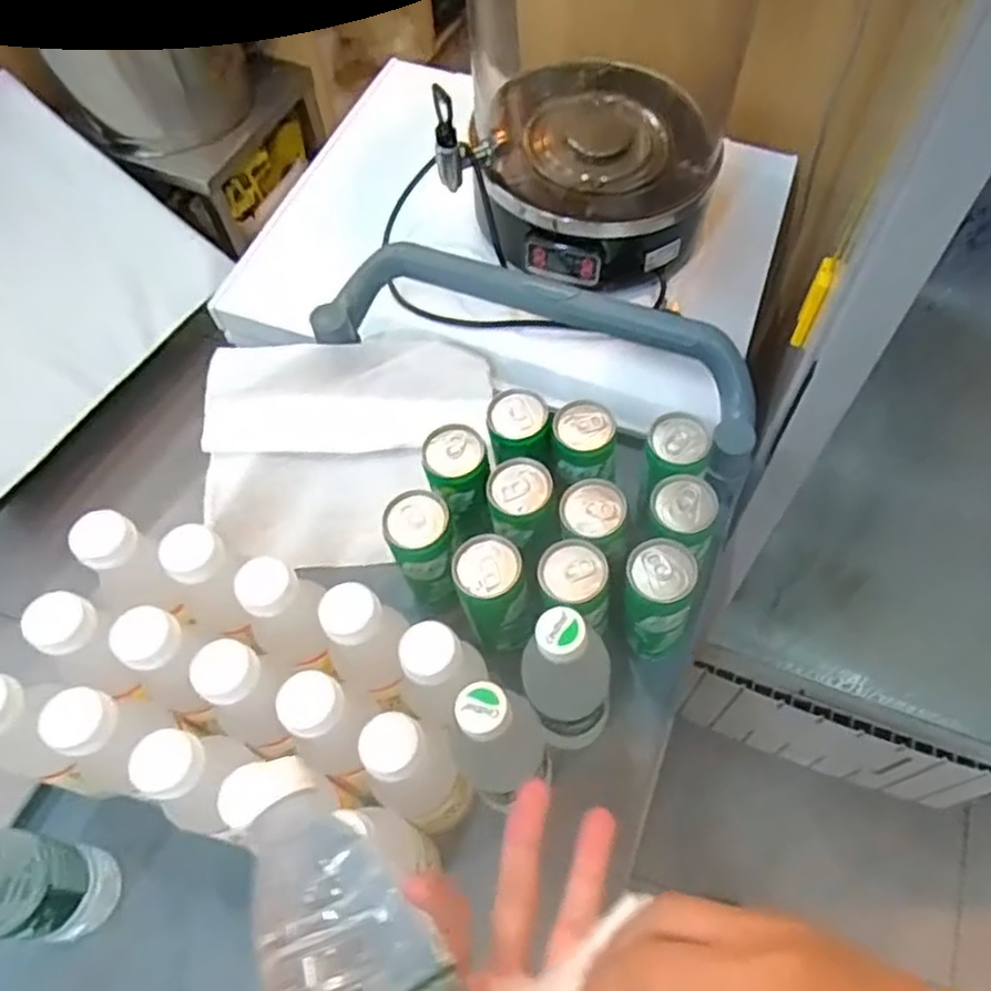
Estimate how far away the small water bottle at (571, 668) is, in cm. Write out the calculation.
Endpoints: (565, 606), (565, 749)
Real size ≈ 10.9 cm
Size in the image = 749 - 606 = 143 px
Focal length ≈ 750 px
Depth = focal length × real size / size in the image = 750 × 10.9 / 143 = 57.2 cm
